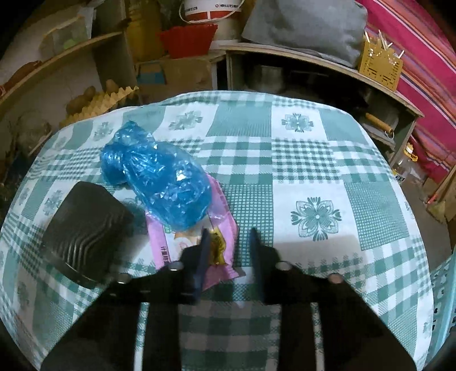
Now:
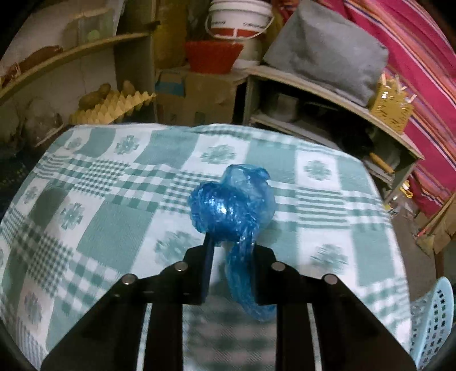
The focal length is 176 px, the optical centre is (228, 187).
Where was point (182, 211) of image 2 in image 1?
hidden
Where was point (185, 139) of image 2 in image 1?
[154, 113]
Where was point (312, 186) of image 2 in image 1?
[291, 138]
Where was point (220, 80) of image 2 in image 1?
[196, 60]
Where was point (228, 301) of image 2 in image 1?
hidden
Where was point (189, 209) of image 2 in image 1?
hidden
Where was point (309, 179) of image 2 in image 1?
[287, 132]
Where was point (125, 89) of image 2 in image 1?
[109, 87]
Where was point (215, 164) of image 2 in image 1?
[182, 130]
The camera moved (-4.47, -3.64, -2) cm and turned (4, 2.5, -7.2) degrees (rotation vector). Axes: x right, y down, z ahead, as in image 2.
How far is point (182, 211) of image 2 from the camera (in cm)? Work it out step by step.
In image 1: hidden, so can't triangulate
Depth ≈ 18.6 cm
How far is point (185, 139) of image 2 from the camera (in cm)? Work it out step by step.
In image 1: (154, 113)
Lens distortion: too large to triangulate
Depth ≈ 26.2 cm
